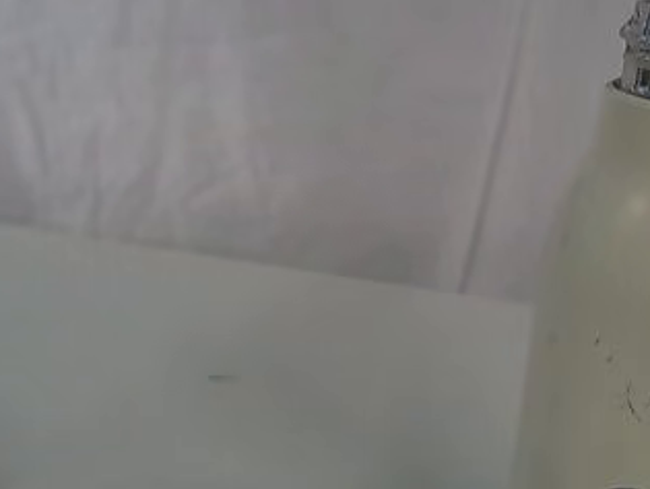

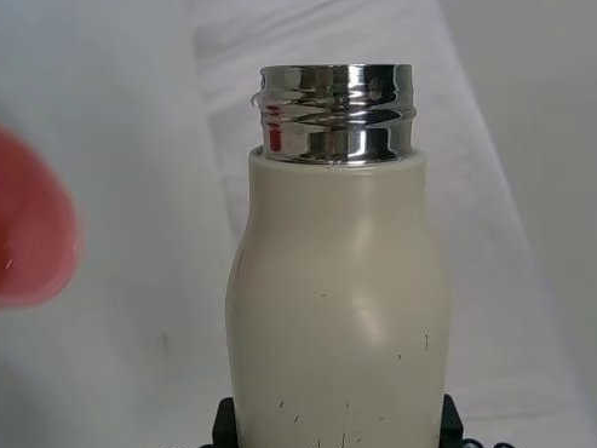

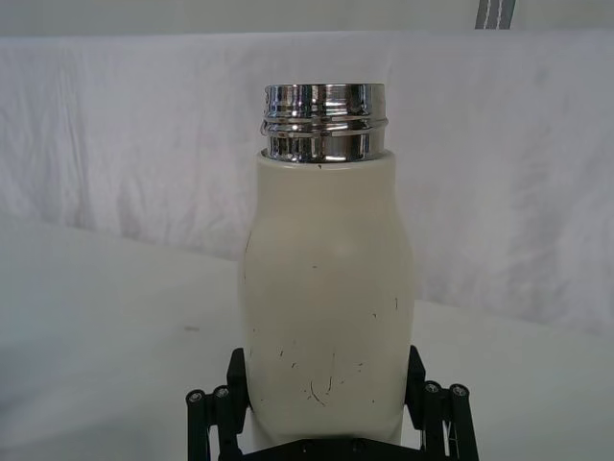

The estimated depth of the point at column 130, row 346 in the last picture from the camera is 35.6 cm.
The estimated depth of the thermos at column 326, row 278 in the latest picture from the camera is 12.0 cm.
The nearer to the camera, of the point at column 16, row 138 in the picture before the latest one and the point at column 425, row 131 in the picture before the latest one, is the point at column 16, row 138 in the picture before the latest one.
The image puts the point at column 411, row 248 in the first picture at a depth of 64.0 cm.
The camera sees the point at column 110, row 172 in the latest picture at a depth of 66.2 cm.
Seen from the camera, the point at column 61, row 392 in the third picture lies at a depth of 29.8 cm.
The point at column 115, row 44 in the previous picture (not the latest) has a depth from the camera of 45.1 cm.
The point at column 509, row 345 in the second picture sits 47.8 cm from the camera.
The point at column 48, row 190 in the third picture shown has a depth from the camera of 73.2 cm.
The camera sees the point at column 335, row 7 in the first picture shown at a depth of 59.9 cm.
